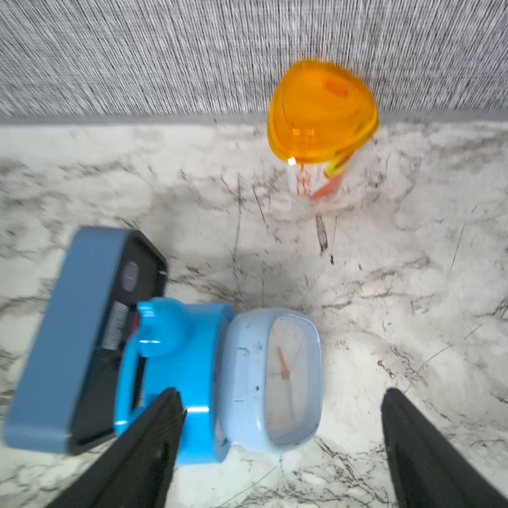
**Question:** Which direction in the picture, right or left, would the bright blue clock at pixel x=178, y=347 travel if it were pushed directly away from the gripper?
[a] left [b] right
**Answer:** [a] left

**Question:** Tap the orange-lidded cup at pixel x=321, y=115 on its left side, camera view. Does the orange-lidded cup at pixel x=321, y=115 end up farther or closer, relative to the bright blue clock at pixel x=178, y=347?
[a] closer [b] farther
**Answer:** [b] farther

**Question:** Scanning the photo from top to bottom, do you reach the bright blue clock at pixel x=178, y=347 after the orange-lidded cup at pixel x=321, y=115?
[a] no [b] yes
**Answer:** [b] yes

